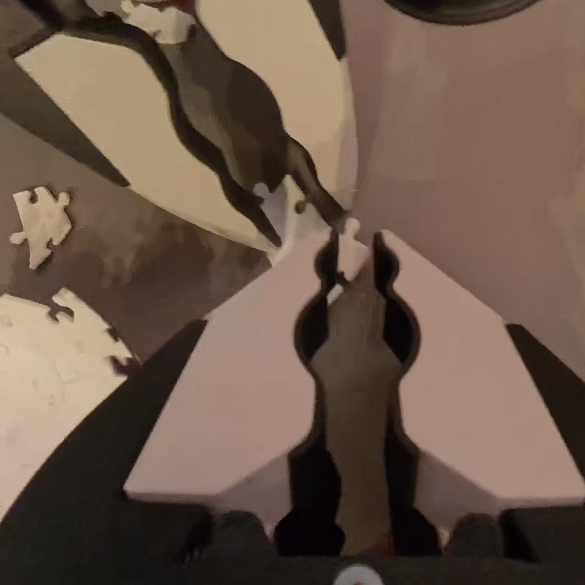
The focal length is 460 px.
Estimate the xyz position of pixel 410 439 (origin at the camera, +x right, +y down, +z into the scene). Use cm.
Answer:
(1.9, 2.3, 7.0)

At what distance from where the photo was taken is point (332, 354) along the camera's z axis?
168 mm

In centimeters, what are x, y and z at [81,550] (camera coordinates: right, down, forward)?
(-2.5, 3.2, 6.2)

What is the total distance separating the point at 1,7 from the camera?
0.374 feet

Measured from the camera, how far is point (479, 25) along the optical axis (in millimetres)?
166

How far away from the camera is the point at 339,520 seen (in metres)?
0.157

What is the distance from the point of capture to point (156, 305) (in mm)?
201

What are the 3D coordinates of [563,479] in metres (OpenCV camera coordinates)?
(0.039, 0.027, 0.062)

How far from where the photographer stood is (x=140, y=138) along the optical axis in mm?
137

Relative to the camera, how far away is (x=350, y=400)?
0.162 metres

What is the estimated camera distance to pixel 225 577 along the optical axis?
2.10 inches

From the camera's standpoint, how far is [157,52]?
0.431 ft
